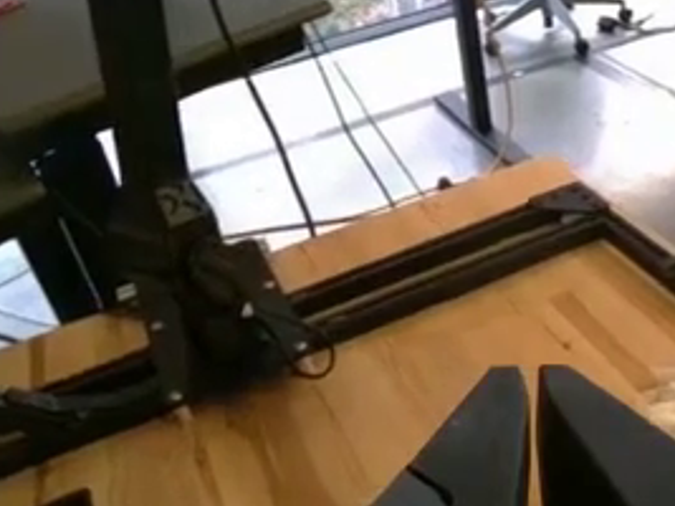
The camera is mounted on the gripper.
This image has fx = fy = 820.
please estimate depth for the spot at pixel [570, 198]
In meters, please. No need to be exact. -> 0.81 meters.
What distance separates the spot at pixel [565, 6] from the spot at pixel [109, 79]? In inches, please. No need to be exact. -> 127 inches.
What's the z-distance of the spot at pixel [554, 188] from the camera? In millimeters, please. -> 830 millimeters.
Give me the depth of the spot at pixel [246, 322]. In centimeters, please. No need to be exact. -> 70 centimeters.
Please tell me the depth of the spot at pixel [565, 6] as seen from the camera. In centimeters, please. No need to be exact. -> 347 centimeters.
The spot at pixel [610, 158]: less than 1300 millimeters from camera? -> No.
